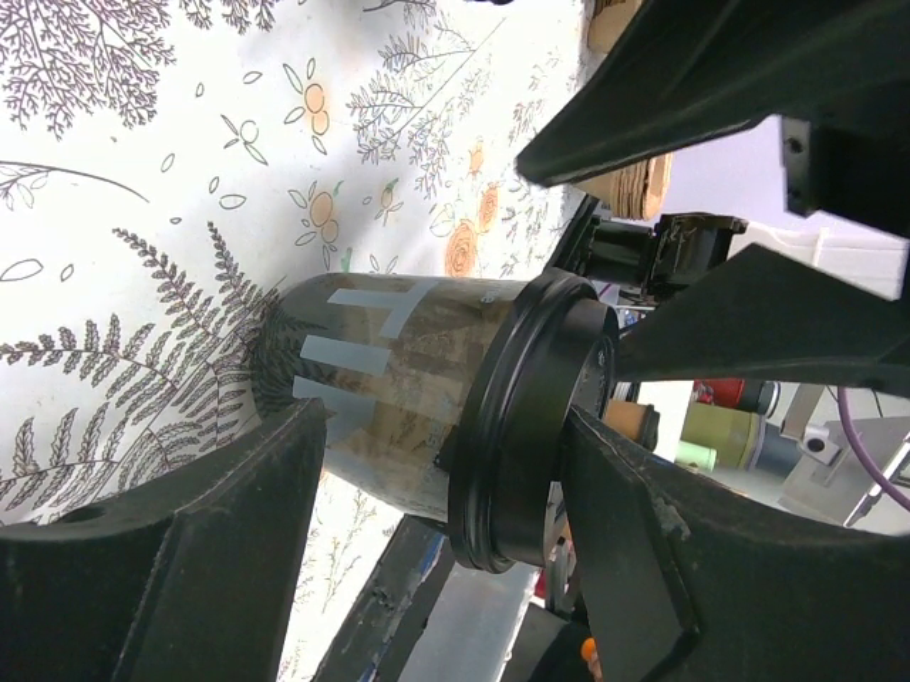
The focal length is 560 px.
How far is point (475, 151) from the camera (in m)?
0.301
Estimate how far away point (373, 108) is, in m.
0.212
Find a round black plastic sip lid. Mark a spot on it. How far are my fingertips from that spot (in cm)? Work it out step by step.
Where the fingertips would meet: pixel (438, 413), depth ≈ 14.9 cm
Round black plastic sip lid: pixel (548, 363), depth ≈ 13.4 cm
Forward = object depth − fingertip depth = 13.4 − 14.9 = -1.5 cm
Right of the fingertips ≈ 2.6 cm
Down from the fingertips ≈ -1.4 cm
Straight-line distance = √(forward² + right² + down²) = √((-1.5)² + 2.6² + (-1.4)²) = 3.3 cm
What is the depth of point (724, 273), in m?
0.204
